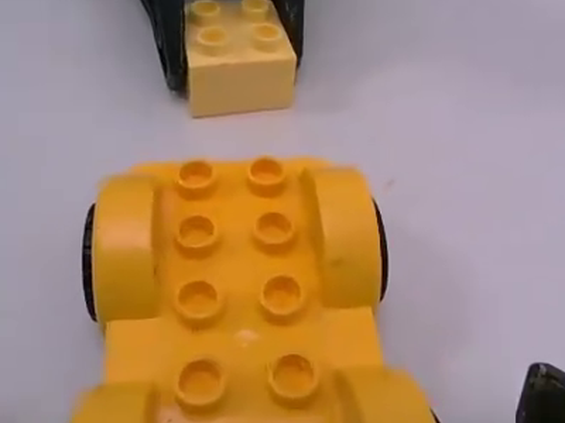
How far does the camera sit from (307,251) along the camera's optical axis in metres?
0.114

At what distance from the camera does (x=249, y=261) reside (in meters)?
0.112

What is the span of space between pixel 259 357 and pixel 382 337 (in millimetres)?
39

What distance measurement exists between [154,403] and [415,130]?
0.119m

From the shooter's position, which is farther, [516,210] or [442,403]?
[516,210]

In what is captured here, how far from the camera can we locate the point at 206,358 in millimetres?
94

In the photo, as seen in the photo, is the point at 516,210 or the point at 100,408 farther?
the point at 516,210

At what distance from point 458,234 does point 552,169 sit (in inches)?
1.65

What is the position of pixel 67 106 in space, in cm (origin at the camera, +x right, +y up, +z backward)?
(-6.9, 3.4, -17.2)

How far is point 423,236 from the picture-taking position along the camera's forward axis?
0.148m

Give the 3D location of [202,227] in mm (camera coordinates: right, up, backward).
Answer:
(-17, -3, -116)

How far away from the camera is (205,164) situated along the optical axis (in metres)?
0.125

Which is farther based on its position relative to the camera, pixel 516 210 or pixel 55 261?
pixel 516 210

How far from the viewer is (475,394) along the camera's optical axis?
0.121 m

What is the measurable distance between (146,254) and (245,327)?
2.3 centimetres

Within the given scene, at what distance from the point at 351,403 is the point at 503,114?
12.7 centimetres

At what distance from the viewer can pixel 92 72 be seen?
184 millimetres

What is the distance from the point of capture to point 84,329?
124 mm

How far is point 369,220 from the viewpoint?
110 mm

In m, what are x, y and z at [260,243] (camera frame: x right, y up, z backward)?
(-0.005, -0.006, -0.113)

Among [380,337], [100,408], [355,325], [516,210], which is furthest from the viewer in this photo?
[516,210]

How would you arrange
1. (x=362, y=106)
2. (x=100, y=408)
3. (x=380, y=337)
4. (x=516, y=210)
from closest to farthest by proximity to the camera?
(x=100, y=408), (x=380, y=337), (x=516, y=210), (x=362, y=106)

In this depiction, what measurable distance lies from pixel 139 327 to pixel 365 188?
5.3 centimetres
